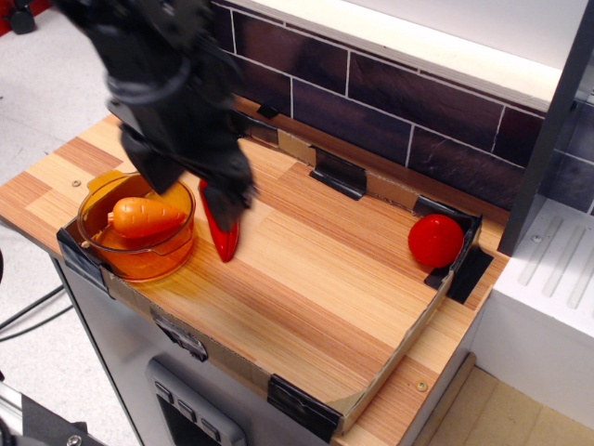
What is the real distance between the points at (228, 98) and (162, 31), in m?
0.08
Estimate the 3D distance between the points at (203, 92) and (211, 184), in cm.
4.8
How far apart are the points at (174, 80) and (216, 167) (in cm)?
4.9
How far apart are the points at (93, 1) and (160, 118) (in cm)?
5.7
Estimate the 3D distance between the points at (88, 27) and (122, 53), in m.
0.02
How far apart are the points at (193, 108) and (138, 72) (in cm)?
3.9
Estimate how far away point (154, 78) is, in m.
0.25
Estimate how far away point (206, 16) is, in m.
0.26
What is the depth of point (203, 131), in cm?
30.0
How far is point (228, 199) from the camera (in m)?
0.30
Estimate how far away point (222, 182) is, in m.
0.30
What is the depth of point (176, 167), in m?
0.36
